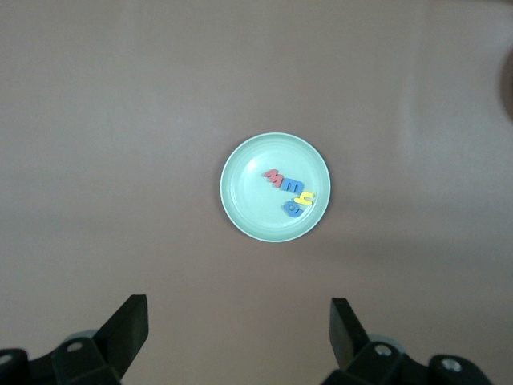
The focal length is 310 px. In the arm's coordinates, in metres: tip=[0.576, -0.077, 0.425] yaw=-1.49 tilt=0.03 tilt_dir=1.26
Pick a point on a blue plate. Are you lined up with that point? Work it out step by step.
Blue plate: pixel (260, 206)
Going straight down, the gripper lands at: (261, 211)
Gap right in the picture ≈ 0.000 m
Gap up in the picture ≈ 0.010 m
Picture right, in the arm's axes = (cos(yaw), sin(yaw)) = (cos(-1.49), sin(-1.49)) = (0.081, -0.997)
Picture up, in the arm's axes = (-sin(yaw), cos(yaw)) = (0.997, 0.081)
Move = gap right × picture right + gap up × picture up = 0.000 × (0.081, -0.997) + 0.010 × (0.997, 0.081) = (0.010, 0.001) m
Goal = tip + move = (0.576, -0.077) + (0.010, 0.001) = (0.586, -0.076) m
Distance to move = √(0.010² + 0.001²) = 0.010 m
Lined up (within 0.02 m)? 0.010 < 0.02, so yes
